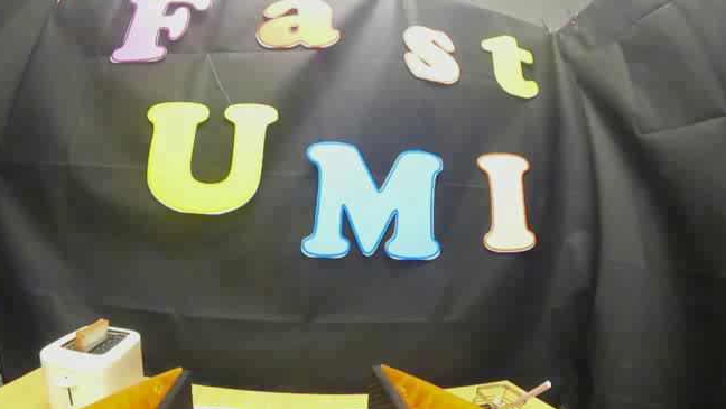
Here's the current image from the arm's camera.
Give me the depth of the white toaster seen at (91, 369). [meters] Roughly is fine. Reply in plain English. The white toaster seen at (91, 369) has a depth from the camera of 0.36 metres.
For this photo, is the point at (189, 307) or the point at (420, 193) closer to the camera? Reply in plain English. When the point at (189, 307) and the point at (420, 193) are compared by distance to the camera, the closer is the point at (189, 307).
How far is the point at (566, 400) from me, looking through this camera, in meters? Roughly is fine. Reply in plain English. The point at (566, 400) appears at a camera distance of 0.88 metres.
